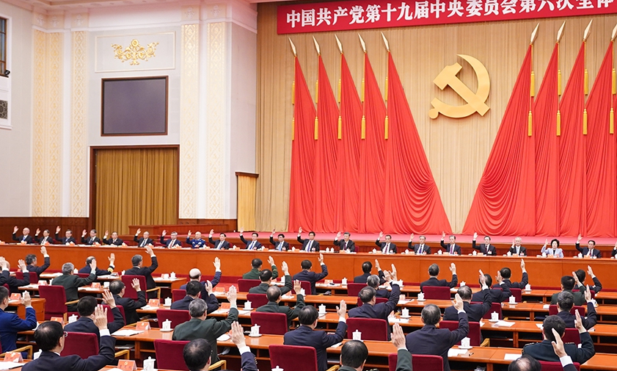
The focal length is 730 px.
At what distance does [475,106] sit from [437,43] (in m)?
1.82

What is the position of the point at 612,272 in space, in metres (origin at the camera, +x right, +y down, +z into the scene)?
(4.53, 1.31, 10.71)

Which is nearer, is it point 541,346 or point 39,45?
point 541,346

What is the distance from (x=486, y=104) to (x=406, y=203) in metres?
3.04

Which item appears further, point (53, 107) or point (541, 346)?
point (53, 107)

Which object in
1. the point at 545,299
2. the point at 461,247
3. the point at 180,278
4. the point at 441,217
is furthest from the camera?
the point at 441,217

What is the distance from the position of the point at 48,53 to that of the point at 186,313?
14105 millimetres

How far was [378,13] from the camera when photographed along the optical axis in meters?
17.8

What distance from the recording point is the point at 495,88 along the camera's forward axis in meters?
17.0

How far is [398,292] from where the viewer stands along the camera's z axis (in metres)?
7.35

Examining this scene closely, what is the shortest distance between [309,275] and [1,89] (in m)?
11.5

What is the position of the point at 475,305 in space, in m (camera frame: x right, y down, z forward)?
(1.52, 1.09, 6.58)

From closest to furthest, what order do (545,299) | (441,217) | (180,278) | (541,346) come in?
(541,346)
(545,299)
(180,278)
(441,217)

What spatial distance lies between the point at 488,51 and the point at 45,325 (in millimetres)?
14358

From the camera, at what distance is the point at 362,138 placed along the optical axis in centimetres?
1794

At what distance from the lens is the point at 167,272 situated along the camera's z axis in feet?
43.1

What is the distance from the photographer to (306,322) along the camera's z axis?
5.45 meters

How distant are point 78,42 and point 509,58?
35.3ft

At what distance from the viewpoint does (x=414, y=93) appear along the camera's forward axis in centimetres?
1770

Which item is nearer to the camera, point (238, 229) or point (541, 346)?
point (541, 346)

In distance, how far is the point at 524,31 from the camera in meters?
16.7

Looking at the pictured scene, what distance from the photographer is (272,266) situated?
1056 cm

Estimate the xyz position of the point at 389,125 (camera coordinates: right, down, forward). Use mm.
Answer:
(1995, -1454, 17817)
